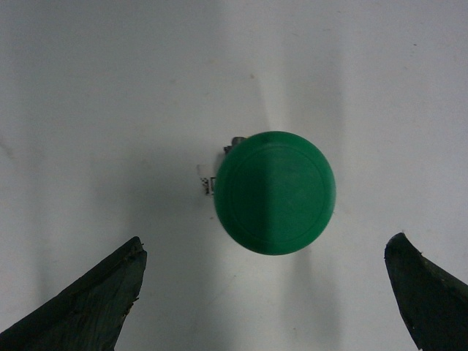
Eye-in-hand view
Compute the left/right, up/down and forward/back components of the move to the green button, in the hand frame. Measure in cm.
right by 0.2, up by 2.3 and forward by 0.1
